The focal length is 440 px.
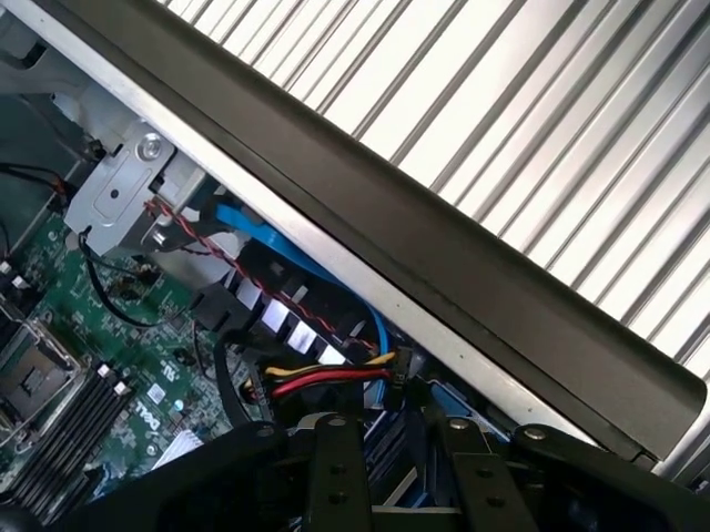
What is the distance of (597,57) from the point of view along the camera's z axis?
0.330 m

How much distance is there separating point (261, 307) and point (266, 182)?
0.094 meters

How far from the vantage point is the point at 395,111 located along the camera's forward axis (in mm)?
356

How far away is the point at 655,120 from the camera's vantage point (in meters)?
0.317

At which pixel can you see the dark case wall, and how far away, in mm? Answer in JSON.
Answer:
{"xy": [444, 255], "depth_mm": 157}

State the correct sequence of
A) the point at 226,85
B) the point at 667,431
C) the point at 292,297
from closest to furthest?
the point at 667,431, the point at 226,85, the point at 292,297

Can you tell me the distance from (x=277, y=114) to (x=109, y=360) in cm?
28.3

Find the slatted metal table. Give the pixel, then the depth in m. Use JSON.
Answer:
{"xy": [533, 123], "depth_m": 0.333}

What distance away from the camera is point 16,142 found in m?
0.321

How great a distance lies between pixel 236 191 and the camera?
0.593 ft

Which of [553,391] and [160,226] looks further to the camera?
[160,226]

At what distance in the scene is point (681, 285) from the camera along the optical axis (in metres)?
0.297

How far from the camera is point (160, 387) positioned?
34.4cm

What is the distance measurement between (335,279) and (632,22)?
12.74 inches

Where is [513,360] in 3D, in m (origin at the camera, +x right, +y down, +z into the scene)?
(0.054, 0.031, 0.148)

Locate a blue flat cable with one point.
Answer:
(261, 237)

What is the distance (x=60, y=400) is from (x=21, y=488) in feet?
0.248

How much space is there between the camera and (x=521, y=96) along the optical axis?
0.337 meters

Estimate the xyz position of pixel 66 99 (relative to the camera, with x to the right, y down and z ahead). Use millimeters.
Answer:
(-198, -118, 296)

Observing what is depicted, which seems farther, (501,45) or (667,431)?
(501,45)
